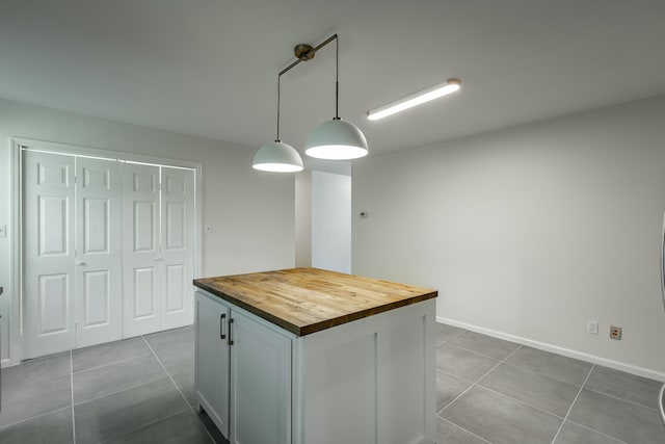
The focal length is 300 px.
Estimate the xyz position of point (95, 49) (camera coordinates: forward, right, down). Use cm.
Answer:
(192, -152, -111)

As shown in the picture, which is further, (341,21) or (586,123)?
(586,123)

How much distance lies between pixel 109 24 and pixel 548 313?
4.35 m

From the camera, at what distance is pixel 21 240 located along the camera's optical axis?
2814 mm

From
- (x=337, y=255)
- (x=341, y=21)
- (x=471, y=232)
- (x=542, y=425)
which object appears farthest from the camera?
(x=337, y=255)

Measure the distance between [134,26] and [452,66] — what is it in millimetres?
2014

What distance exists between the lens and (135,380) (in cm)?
253

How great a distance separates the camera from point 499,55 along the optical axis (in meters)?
1.98

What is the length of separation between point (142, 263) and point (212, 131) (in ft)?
5.83

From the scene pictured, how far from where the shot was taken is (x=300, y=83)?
7.80ft

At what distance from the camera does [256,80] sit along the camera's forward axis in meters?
2.35

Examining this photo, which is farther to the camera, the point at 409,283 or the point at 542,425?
the point at 409,283

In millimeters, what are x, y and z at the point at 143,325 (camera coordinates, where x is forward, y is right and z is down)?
(3535, -2222, 1224)

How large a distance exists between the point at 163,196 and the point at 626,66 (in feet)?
14.6

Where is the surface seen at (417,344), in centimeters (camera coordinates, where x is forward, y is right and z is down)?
(169, 48, 69)

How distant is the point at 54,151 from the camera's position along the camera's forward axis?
9.82 feet

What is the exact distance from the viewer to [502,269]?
3.50 metres

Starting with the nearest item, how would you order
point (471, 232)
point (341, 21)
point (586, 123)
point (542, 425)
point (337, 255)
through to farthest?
point (341, 21), point (542, 425), point (586, 123), point (471, 232), point (337, 255)

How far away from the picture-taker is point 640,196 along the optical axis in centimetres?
265

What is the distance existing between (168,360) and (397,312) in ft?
8.12

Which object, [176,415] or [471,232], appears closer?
[176,415]

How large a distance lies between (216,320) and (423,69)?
2.21 metres

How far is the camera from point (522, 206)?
333 centimetres
